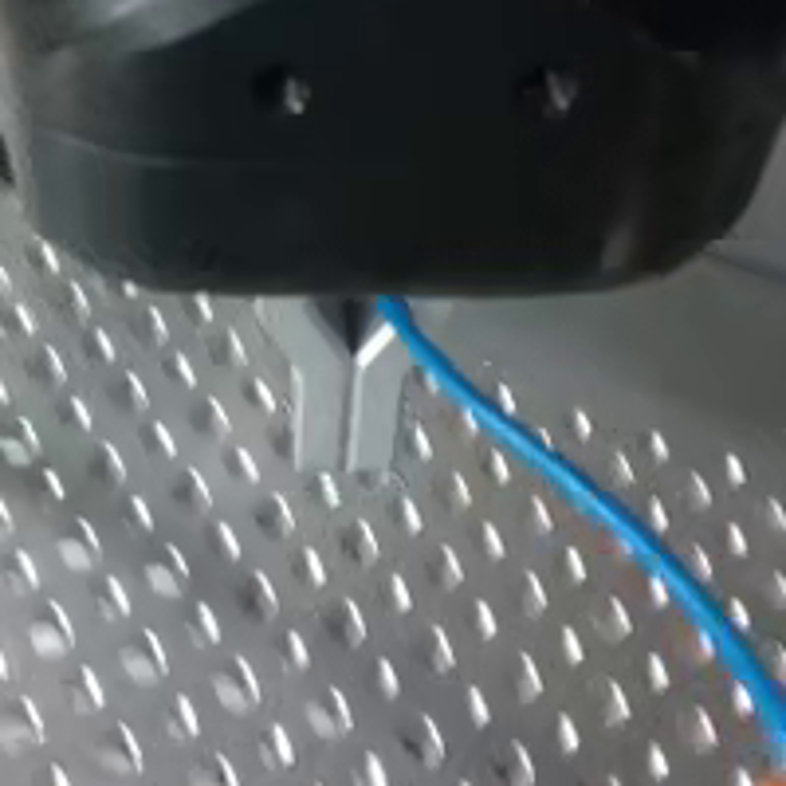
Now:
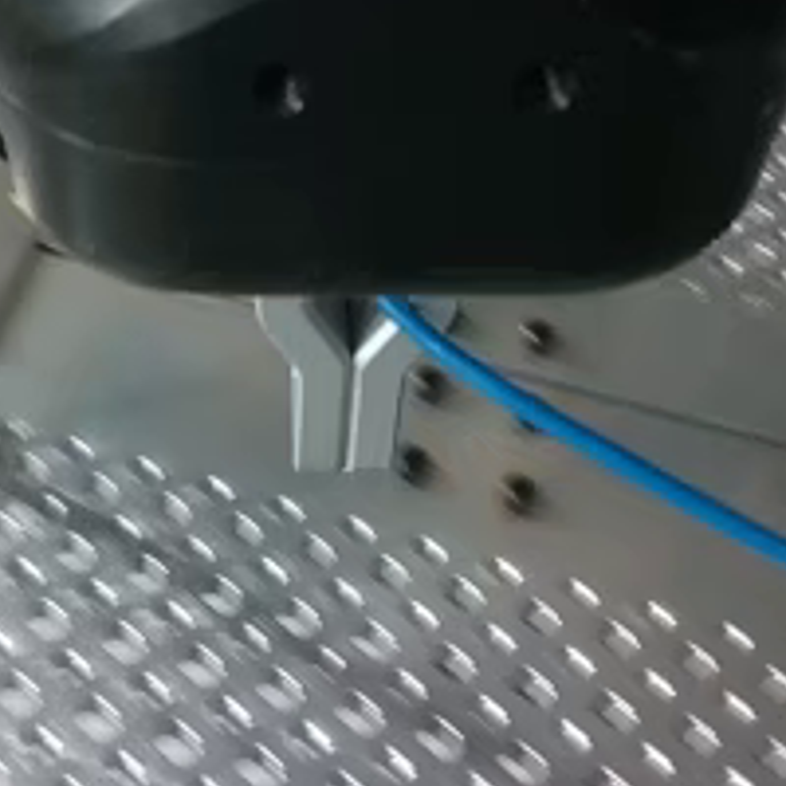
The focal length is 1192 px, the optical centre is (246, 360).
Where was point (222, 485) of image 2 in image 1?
out of view
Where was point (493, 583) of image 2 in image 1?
out of view
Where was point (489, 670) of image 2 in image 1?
out of view
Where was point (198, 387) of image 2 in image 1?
out of view
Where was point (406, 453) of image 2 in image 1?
out of view
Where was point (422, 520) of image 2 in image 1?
out of view
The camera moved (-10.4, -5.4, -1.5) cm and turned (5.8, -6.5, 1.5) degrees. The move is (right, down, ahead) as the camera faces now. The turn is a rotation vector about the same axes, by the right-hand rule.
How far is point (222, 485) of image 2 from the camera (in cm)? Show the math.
Same point in image 1: out of view, so can't triangulate
Depth ≈ 32.9 cm
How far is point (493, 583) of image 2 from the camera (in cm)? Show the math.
Same point in image 1: out of view, so can't triangulate
Depth ≈ 31.6 cm
